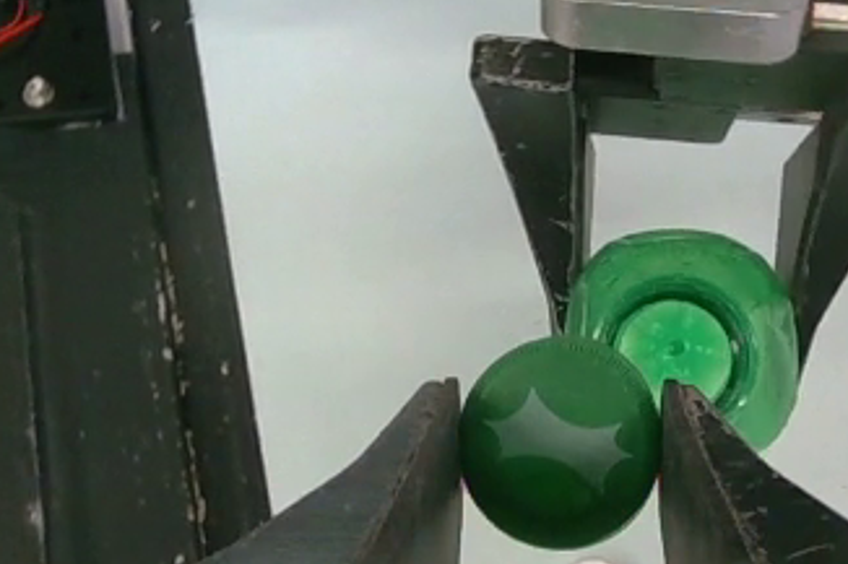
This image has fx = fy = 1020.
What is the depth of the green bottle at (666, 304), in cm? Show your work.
Physical size ≈ 5.5 cm
Edges: (589, 264), (797, 371)
Size in pixels = √((797 − 589)² + (371 − 264)²) = 234 px
Depth = focal length × physical size / size in pixels = 1020 × 5.5 / 234 = 24.0 cm
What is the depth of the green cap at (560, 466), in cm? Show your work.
Physical size ≈ 2.9 cm
Edges: (560, 339), (560, 547)
Size in pixels = 547 − 339 = 208 px
Depth = focal length × physical size / size in pixels = 1020 × 2.9 / 208 = 14.2 cm
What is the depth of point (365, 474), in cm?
10.5
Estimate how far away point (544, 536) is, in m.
0.142
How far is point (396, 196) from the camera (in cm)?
54.3
